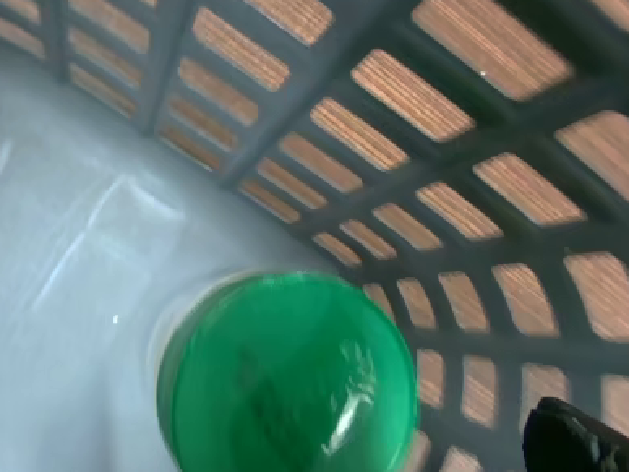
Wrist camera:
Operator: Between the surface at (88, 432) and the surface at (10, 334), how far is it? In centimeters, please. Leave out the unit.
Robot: 5.0
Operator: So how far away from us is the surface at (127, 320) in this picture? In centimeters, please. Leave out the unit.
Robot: 20.9
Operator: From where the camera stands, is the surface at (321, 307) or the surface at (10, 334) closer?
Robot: surface at (321, 307)
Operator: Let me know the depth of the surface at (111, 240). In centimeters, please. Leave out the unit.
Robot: 21.1
